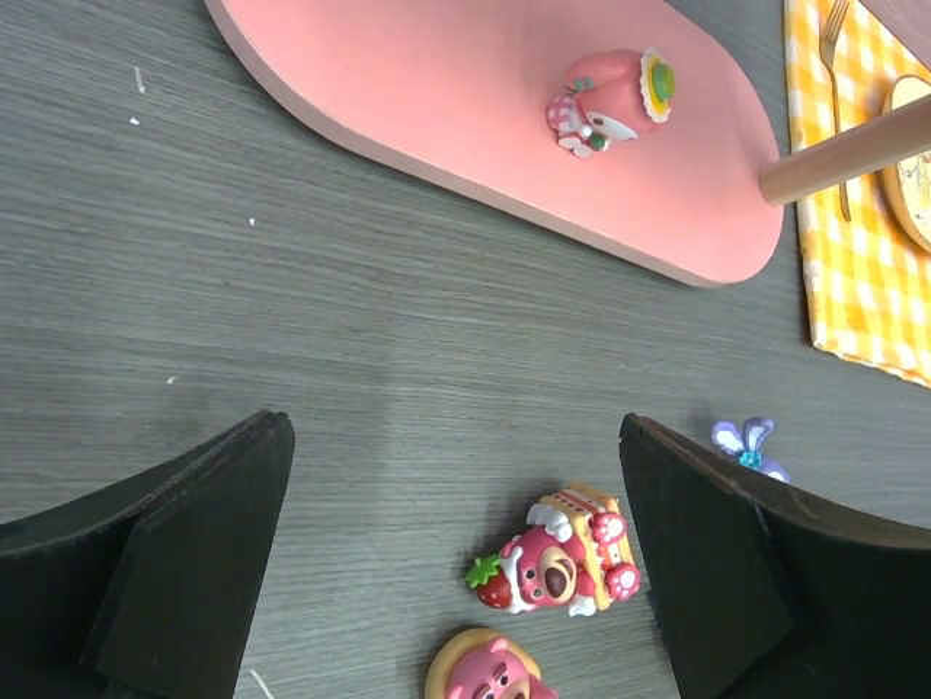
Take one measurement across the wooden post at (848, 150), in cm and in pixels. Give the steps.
Real span ≈ 2.8 cm
Edges: (841, 133), (858, 175)
Apparent span = √((858 − 841)² + (175 − 133)²) = 45 px
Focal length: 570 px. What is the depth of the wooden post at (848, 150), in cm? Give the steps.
Distance = focal length × real span ÷ apparent span = 570 × 2.8 ÷ 45 = 35.5 cm
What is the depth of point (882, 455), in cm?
49.4
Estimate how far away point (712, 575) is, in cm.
9.5
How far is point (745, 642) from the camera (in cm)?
8.4
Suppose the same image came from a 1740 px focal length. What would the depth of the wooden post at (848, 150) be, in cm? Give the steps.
Distance = focal length × real span ÷ apparent span = 1740 × 2.8 ÷ 45 = 108.3 cm
